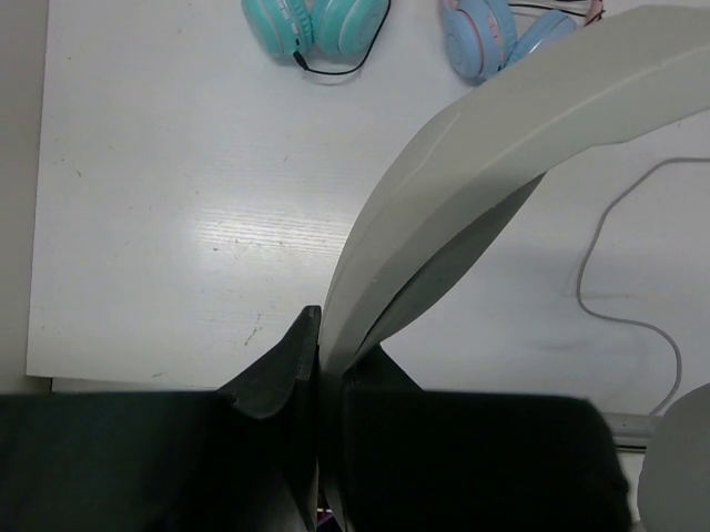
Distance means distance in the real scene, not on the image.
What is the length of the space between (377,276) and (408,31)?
20.09 inches

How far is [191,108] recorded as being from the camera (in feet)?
1.655

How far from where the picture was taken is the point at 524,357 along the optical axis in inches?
19.83

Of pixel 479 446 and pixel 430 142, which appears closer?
pixel 479 446

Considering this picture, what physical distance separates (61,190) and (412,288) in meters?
0.554

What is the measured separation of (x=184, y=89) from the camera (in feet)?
1.655

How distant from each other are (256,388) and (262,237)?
0.438 meters

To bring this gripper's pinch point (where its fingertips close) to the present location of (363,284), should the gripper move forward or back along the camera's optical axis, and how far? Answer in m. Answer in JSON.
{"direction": "back", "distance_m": 0.065}

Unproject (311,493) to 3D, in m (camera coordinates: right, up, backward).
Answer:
(-0.009, -0.045, -0.088)

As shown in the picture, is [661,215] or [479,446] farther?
[661,215]

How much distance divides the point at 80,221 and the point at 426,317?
418 millimetres

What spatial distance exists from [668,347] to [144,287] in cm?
61.4

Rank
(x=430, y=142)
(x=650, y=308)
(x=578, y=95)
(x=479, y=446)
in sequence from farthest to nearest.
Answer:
(x=650, y=308) > (x=430, y=142) > (x=578, y=95) > (x=479, y=446)

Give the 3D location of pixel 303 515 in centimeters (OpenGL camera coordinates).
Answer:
(-1.0, -4.6, -8.1)

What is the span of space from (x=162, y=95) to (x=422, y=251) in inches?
20.75

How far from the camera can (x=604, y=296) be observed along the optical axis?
1.652 feet

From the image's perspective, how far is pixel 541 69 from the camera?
0.254 feet

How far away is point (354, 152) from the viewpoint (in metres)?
0.504

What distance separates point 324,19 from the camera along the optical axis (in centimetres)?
44.0

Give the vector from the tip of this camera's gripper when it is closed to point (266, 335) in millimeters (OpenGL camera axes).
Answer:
(-96, -59, -355)

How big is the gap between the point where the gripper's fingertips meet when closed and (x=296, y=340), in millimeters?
41

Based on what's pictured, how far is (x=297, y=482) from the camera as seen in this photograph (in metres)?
0.069

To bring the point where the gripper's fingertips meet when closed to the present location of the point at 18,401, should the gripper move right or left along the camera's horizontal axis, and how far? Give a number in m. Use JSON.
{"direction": "left", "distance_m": 0.020}

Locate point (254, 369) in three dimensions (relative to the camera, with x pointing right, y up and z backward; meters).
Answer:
(-0.021, -0.021, -0.092)

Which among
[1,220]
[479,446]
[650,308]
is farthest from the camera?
[650,308]

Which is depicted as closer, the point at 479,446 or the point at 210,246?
the point at 479,446

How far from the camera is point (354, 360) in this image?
94 mm
